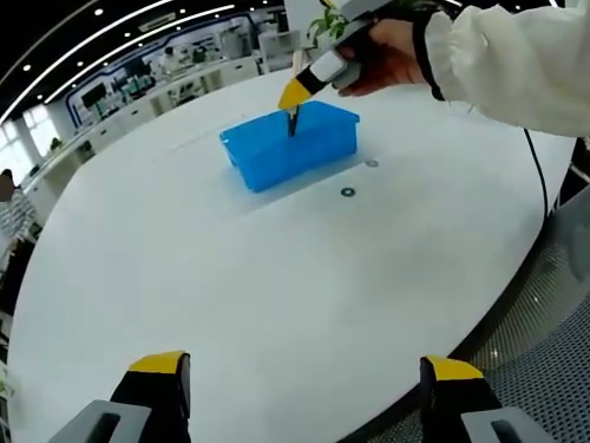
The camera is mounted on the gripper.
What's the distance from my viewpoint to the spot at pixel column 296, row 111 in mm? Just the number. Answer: 263
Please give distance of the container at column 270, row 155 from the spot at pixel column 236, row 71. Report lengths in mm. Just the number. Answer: 2554
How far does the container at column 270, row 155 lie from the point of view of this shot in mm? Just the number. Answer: 275
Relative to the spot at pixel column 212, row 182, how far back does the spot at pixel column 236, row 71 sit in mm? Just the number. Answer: 1902
